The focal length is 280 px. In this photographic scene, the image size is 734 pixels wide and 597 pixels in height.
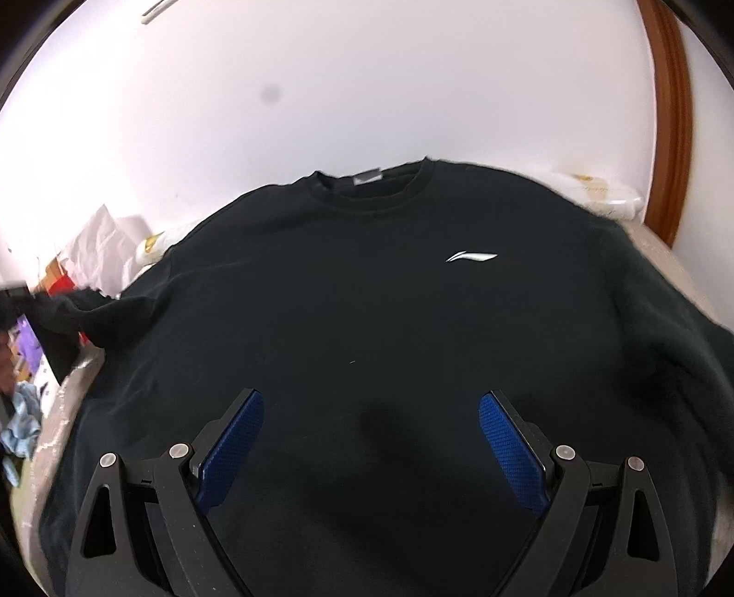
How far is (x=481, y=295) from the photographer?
0.670 ft

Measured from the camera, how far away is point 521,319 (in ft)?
0.582

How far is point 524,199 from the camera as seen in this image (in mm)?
273

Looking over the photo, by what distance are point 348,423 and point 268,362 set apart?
0.076 meters

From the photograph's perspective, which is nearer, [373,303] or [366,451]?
[366,451]

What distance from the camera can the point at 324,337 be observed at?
0.655ft

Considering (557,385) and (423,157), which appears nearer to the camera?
(557,385)

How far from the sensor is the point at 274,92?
0.303m

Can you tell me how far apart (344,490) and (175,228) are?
19.48 inches

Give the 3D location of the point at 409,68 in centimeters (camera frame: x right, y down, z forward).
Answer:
(5.1, -28.7, 26.9)

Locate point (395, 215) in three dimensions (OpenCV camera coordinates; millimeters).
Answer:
(31, -91, 305)

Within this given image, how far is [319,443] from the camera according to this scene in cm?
13.9

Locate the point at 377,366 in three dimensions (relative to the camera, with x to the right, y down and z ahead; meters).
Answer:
(0.006, 0.041, 0.173)

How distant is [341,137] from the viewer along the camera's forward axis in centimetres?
34.2

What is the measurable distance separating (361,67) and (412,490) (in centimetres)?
41.5

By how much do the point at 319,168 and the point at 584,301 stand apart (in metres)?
0.359

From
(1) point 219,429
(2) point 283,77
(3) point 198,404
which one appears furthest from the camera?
(2) point 283,77

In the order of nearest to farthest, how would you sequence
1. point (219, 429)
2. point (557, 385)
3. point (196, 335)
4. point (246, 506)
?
point (219, 429)
point (246, 506)
point (557, 385)
point (196, 335)

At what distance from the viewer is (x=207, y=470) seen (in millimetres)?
60

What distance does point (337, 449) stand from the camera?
0.135 meters

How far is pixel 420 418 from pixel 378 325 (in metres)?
0.076

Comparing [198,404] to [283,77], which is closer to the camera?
[198,404]

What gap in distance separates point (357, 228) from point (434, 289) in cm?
12.8
